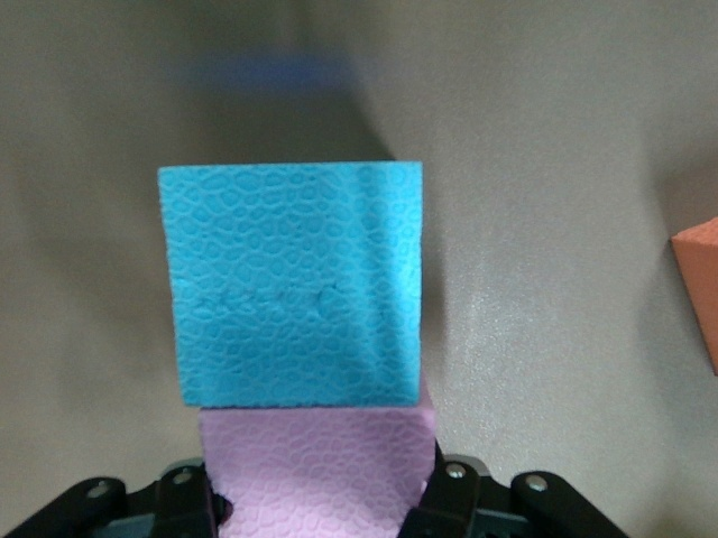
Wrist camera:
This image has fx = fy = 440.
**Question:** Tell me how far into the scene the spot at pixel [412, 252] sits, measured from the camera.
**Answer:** 105 millimetres

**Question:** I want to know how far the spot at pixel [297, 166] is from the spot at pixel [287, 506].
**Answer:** 82 millimetres

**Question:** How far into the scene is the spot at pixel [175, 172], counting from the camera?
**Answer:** 102 millimetres

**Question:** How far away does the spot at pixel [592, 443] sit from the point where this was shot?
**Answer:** 173 millimetres

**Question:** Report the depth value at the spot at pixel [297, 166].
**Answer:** 103 millimetres

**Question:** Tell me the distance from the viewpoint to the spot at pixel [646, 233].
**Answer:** 155 millimetres

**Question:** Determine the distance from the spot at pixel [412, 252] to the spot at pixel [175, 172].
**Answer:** 59 millimetres

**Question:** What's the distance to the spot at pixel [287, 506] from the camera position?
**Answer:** 105 millimetres

